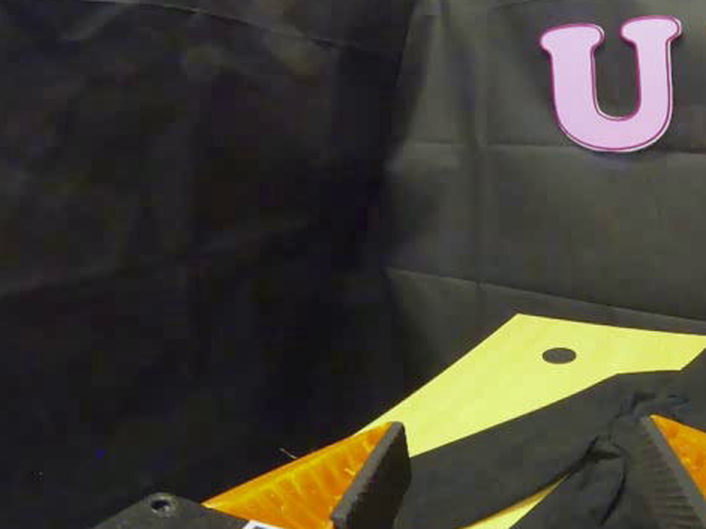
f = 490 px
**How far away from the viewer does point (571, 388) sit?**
around 55 cm

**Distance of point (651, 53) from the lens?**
around 65 cm

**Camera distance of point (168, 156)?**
around 63 cm

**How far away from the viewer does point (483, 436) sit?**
around 49 cm

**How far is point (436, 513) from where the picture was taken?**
around 39 cm

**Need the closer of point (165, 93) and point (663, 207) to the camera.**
point (165, 93)

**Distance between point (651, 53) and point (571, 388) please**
around 68 cm

